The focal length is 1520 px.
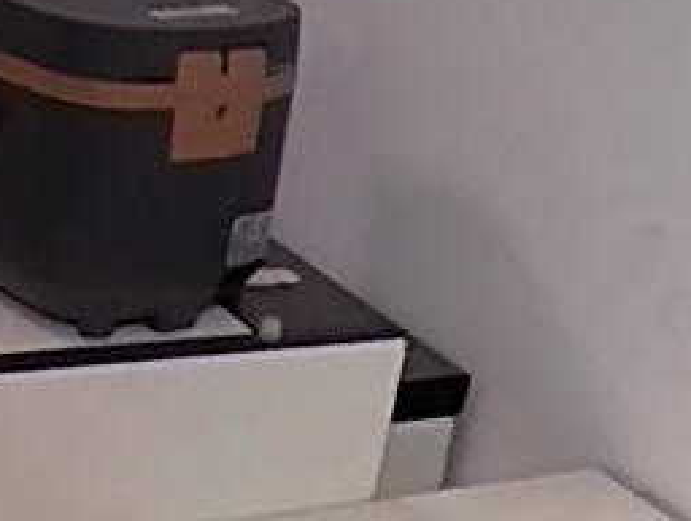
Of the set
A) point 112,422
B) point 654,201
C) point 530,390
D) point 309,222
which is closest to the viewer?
point 112,422

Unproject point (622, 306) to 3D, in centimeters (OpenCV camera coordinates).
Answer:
(14.7, 2.5, 83.5)

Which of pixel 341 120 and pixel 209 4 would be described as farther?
pixel 341 120

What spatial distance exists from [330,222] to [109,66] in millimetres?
243

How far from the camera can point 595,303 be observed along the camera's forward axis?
0.854 metres

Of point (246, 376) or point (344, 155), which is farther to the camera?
point (344, 155)

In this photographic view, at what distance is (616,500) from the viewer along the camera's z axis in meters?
0.770

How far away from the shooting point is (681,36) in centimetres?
78.7

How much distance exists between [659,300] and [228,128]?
24.8 cm

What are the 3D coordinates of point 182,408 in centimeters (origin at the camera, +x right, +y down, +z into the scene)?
(-7.0, 6.4, 65.1)

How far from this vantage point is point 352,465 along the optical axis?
708 millimetres

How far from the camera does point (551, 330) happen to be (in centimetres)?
89.0

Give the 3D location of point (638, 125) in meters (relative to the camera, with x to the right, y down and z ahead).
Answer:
(0.149, -0.069, 0.806)

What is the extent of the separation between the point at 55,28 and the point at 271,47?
0.121 metres

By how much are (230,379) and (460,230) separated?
12.63 inches

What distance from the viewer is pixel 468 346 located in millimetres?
942

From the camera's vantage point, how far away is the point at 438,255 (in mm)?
961

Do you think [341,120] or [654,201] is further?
[341,120]

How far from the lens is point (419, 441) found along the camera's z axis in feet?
2.931

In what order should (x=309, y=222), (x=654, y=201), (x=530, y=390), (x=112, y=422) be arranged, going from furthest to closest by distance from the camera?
1. (x=309, y=222)
2. (x=530, y=390)
3. (x=654, y=201)
4. (x=112, y=422)

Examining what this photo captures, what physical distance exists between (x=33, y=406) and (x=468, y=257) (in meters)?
0.395

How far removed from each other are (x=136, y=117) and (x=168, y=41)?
0.044 meters

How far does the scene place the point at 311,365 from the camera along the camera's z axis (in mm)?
679
